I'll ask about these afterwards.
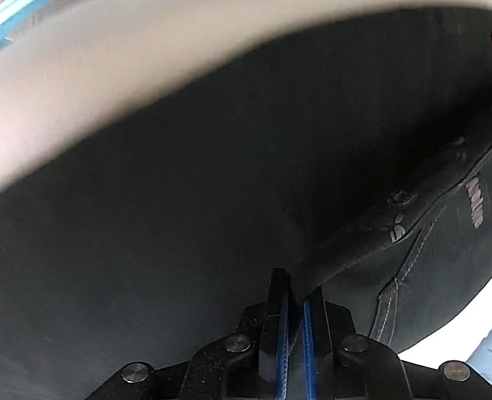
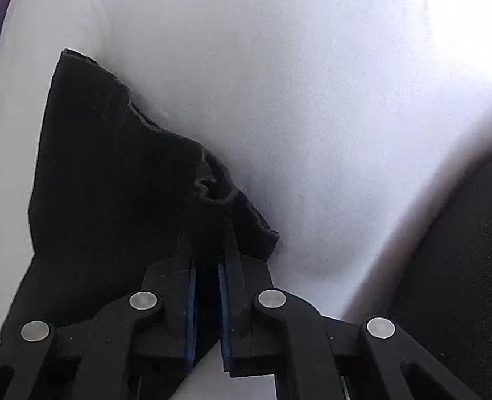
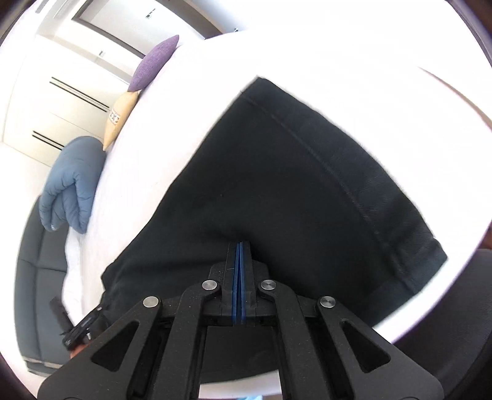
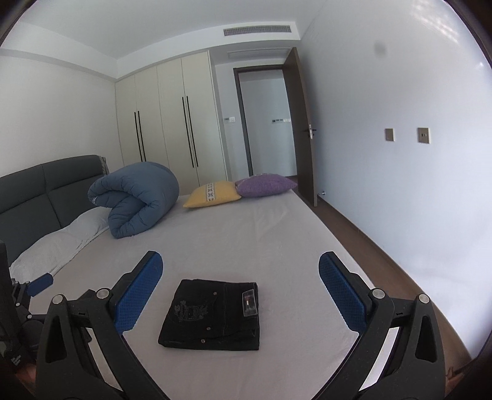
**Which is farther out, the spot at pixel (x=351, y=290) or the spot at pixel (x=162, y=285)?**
spot at pixel (x=162, y=285)

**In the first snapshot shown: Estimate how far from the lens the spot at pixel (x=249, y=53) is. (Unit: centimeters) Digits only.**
9.9

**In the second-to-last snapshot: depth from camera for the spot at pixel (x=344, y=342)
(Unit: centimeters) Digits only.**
5.1

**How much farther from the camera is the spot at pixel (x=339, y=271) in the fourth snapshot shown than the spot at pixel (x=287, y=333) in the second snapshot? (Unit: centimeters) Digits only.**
2.4

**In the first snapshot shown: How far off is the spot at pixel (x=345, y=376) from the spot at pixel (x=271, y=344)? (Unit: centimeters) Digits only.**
2.0

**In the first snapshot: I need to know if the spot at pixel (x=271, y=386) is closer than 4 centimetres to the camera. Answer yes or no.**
no

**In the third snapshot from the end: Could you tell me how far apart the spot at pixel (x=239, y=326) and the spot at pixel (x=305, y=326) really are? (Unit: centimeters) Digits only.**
1.5

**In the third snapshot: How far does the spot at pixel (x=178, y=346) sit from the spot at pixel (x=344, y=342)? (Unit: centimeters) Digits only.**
5.9

